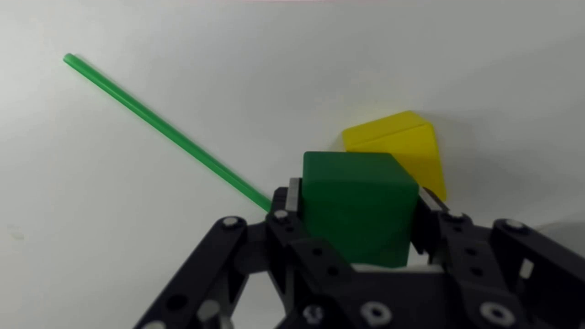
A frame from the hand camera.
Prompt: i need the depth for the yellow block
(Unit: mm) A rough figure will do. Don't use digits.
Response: One hundred seventy-three millimetres

